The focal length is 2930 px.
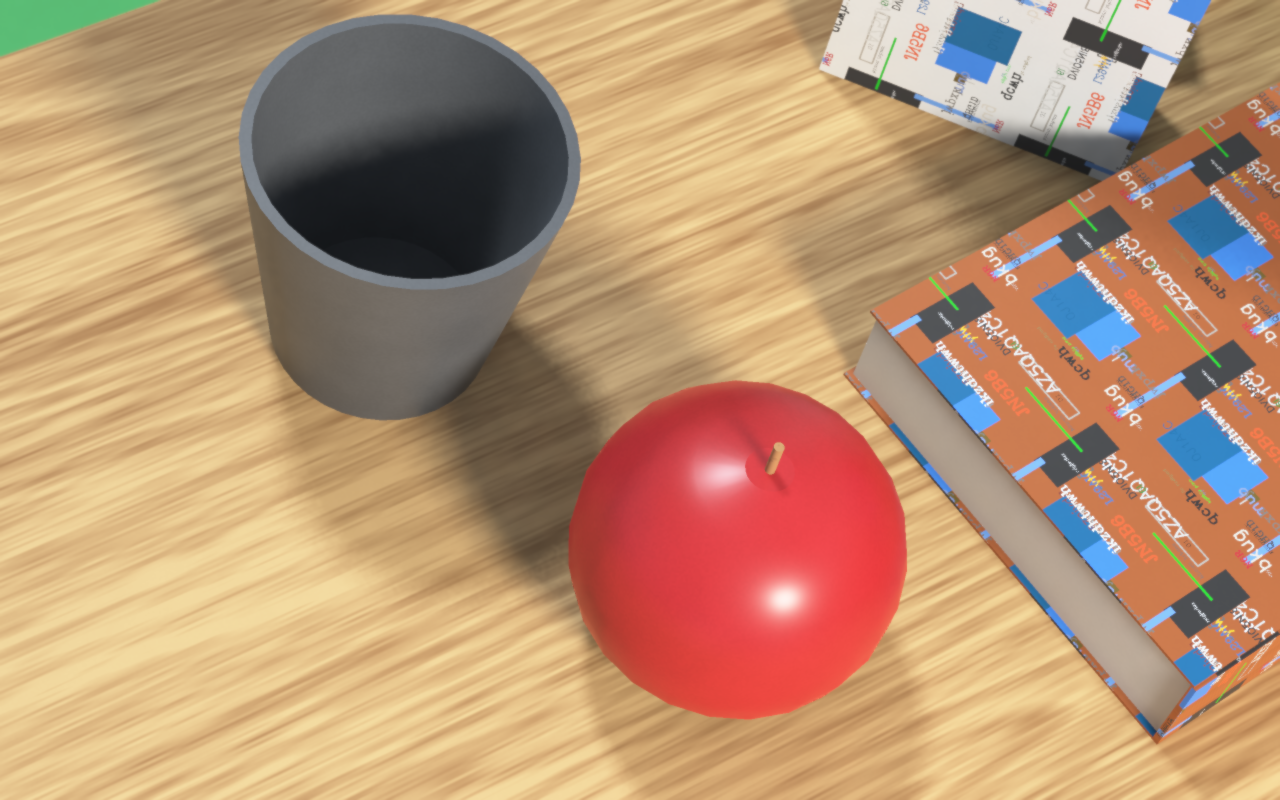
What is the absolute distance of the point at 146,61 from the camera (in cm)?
80.3

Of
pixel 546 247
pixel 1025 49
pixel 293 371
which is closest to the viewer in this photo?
pixel 546 247

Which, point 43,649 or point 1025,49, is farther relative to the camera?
point 1025,49

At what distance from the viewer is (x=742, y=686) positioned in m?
0.681

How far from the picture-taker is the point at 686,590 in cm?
67.0

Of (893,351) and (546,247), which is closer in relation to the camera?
(546,247)

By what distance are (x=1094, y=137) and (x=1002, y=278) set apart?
2.88 inches

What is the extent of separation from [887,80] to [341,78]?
0.179 m

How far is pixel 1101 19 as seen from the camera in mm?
788

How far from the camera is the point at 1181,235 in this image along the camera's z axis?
792 mm

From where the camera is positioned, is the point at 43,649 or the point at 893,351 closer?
the point at 43,649

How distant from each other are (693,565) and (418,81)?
0.153m

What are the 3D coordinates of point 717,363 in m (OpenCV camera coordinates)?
(0.021, -0.010, 0.782)

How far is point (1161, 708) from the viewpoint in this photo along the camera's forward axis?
2.418ft

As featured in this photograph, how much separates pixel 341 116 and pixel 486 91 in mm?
38

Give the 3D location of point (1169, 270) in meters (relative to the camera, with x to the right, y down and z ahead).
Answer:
(0.142, -0.035, 0.785)

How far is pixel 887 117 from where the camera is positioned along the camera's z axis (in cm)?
83.7

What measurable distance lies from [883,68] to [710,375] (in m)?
0.114

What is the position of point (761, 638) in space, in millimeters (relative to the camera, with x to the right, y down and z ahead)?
(28, 55, 672)

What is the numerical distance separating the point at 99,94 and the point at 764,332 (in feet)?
0.628

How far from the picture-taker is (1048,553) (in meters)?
0.748

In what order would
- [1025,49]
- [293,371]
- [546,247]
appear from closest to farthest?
[546,247] → [293,371] → [1025,49]

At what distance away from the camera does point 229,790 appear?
2.272 feet
